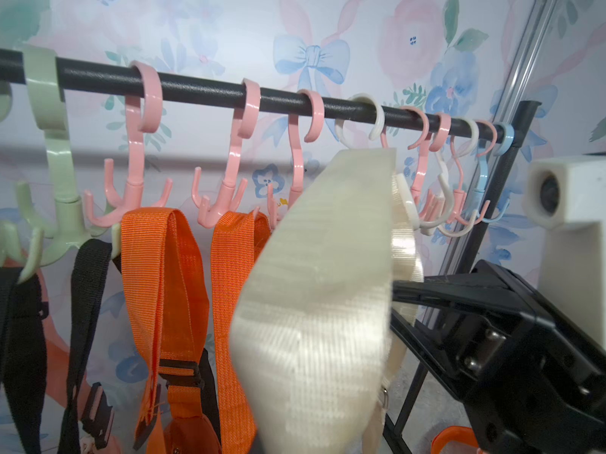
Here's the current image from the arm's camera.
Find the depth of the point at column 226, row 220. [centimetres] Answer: Roughly 21.7 centimetres.
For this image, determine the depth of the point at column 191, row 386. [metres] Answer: It's 0.283 metres away.
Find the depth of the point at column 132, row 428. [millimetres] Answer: It's about 73 millimetres away.
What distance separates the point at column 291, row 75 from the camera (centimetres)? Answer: Maybe 42.4 centimetres.
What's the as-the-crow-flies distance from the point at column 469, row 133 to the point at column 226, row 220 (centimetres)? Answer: Roughly 27.1 centimetres in a straight line.
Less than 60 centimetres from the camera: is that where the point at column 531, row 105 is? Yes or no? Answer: yes
